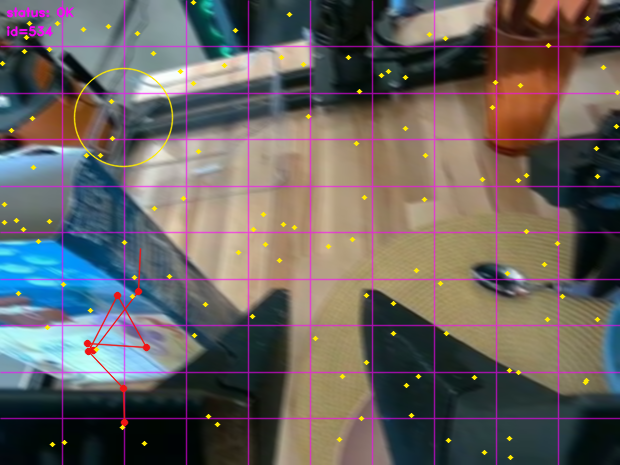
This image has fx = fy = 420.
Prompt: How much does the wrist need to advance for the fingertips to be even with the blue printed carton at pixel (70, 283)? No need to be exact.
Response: 138 millimeters

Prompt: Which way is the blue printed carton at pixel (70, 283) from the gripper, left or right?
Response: left

